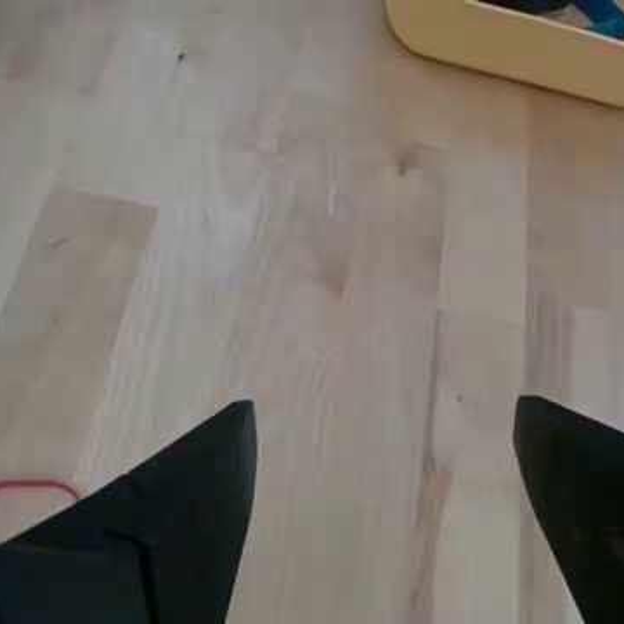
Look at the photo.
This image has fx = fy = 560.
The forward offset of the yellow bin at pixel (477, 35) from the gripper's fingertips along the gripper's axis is 24cm.
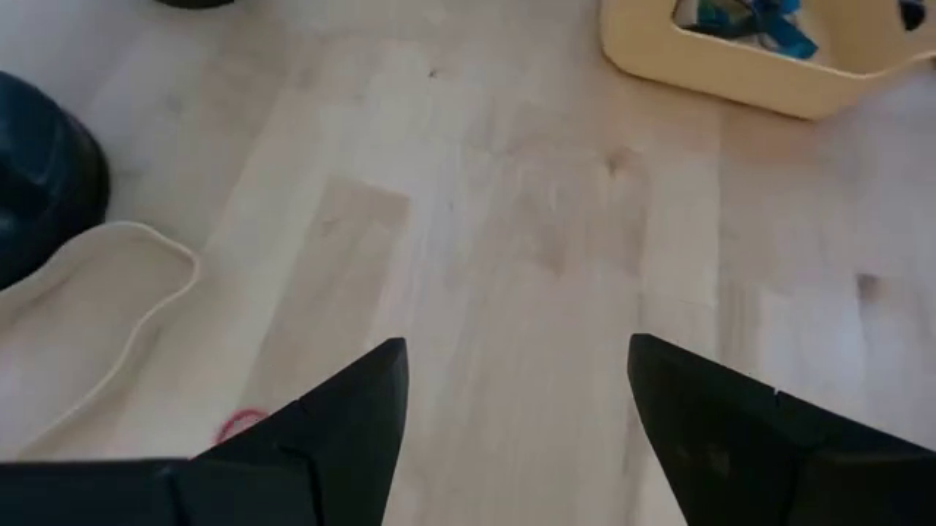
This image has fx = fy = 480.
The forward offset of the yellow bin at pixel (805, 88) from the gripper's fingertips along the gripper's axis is 23cm.
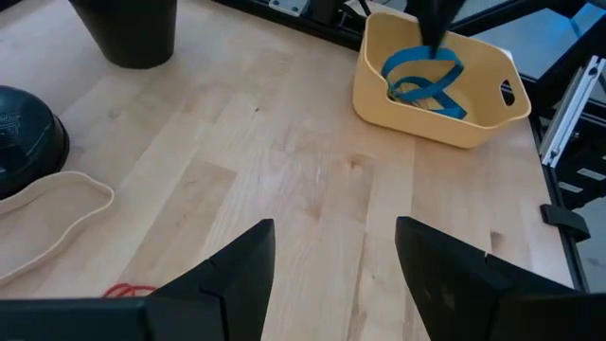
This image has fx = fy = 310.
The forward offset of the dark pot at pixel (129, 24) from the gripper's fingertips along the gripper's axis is 24cm.
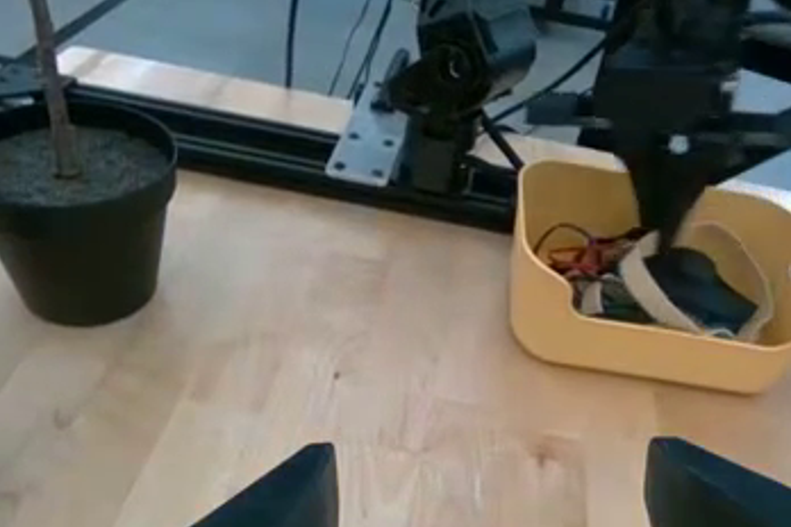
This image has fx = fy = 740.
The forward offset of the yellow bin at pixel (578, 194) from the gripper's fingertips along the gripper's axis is 44cm.
